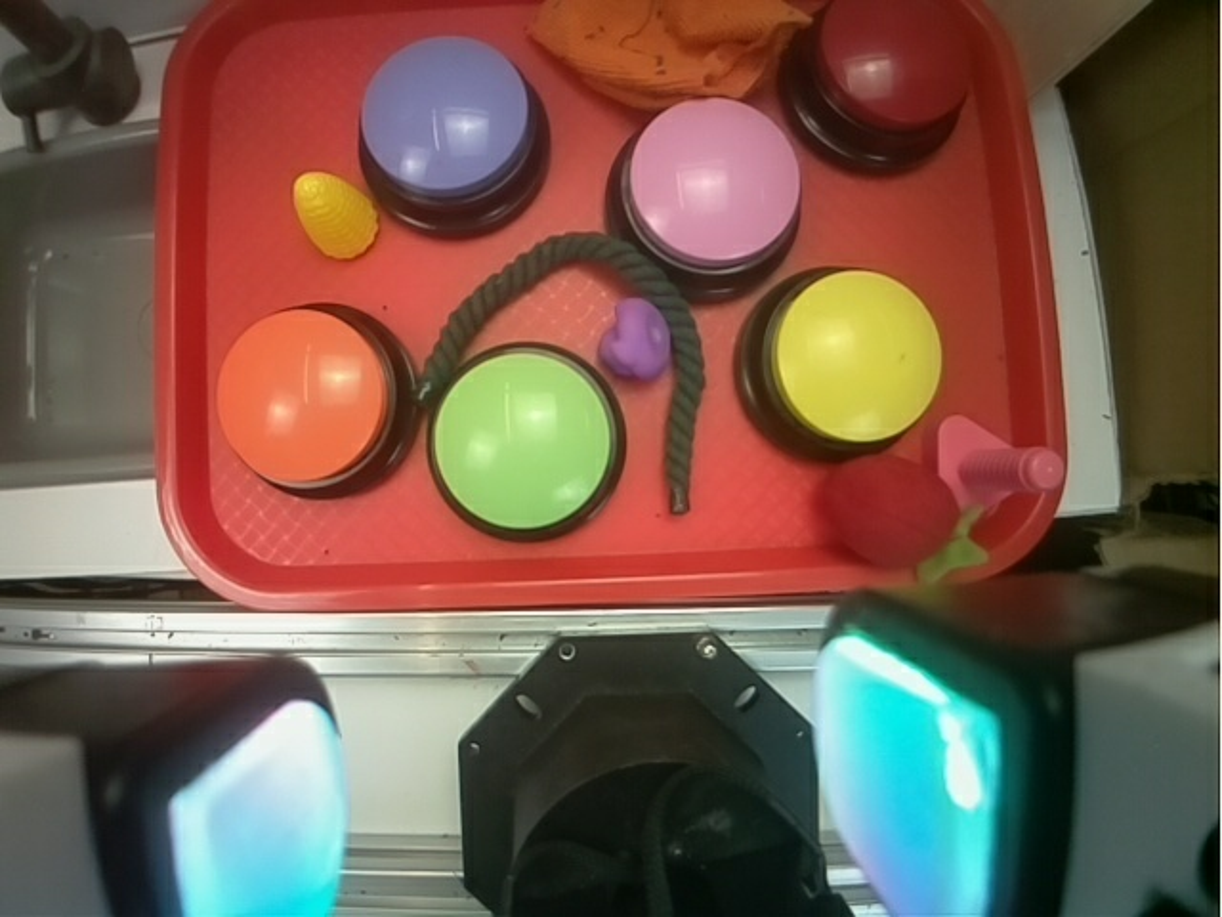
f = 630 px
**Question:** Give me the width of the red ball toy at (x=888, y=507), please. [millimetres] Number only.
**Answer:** 54

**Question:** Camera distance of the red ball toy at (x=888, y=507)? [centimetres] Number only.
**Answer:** 25.0

